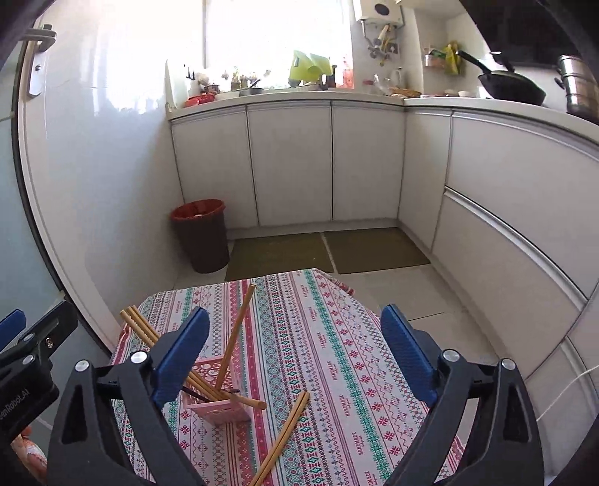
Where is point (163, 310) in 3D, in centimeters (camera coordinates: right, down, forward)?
(-33.2, 15.8, 49.6)

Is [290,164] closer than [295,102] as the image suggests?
No

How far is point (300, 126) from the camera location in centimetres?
100.0

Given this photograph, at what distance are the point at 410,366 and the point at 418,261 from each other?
112.4cm

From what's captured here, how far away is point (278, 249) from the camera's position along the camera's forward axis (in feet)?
3.969

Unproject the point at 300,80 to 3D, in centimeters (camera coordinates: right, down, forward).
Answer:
(3.0, -106.4, 119.0)

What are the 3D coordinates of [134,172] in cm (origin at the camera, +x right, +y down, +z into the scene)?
(-60.6, -27.9, 68.1)

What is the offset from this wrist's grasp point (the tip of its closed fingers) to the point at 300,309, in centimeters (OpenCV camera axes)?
(0.9, 10.0, 36.6)

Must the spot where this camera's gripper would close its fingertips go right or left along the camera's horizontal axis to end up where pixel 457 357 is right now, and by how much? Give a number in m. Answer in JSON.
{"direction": "right", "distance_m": 0.059}

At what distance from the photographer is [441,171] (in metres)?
0.795

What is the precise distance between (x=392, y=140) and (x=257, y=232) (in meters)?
0.905

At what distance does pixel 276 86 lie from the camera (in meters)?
1.359

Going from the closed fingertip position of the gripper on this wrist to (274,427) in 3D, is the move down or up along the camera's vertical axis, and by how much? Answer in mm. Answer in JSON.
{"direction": "down", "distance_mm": 240}

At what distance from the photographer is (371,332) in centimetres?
42.6

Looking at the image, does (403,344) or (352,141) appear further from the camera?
(352,141)

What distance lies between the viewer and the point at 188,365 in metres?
0.084

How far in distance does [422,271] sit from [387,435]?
0.885m

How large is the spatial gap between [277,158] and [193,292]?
78.7 centimetres

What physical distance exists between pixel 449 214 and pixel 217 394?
97.0 cm

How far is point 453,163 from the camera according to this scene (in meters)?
0.708

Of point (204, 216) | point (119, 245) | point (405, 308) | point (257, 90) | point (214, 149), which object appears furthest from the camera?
point (257, 90)

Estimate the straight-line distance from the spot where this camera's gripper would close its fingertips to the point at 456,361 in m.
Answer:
0.089

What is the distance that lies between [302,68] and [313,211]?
878 mm

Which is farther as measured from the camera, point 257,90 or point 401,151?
point 257,90

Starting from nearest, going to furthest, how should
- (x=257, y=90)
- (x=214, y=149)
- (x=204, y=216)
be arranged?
(x=204, y=216), (x=214, y=149), (x=257, y=90)

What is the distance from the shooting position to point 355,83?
131.0 centimetres

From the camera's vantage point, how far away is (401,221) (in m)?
1.240
